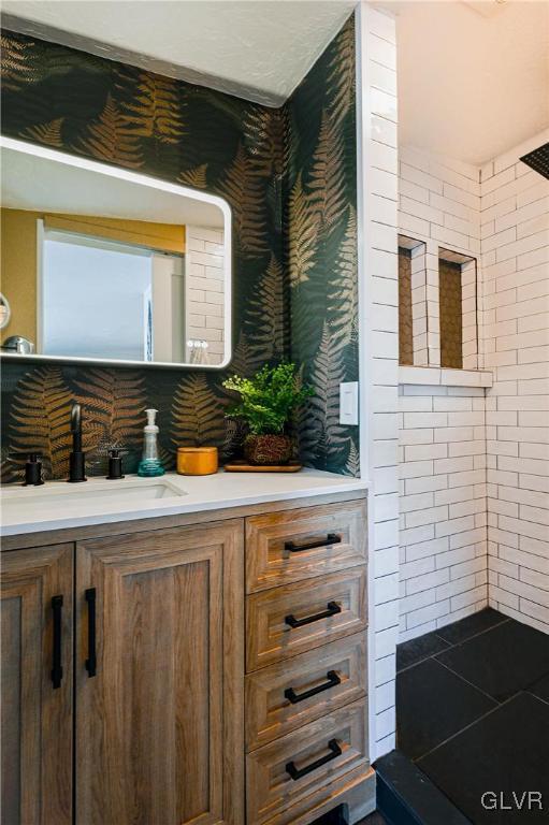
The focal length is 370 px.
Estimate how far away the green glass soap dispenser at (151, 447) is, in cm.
131.2
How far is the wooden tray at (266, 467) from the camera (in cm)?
134.9
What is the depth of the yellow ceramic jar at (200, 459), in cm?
132.2
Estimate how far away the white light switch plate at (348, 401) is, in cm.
123.8
